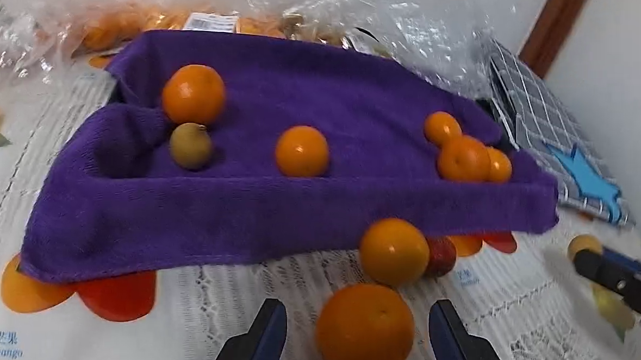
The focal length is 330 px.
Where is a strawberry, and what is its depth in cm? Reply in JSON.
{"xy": [441, 255], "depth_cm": 17.6}
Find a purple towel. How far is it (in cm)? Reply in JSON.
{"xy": [276, 219], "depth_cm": 14.5}
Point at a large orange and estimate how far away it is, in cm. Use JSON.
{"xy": [363, 330], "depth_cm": 11.6}
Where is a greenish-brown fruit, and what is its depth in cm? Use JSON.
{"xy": [191, 146], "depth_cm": 15.8}
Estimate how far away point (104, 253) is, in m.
0.111
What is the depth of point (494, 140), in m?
0.302
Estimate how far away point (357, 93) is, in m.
0.315
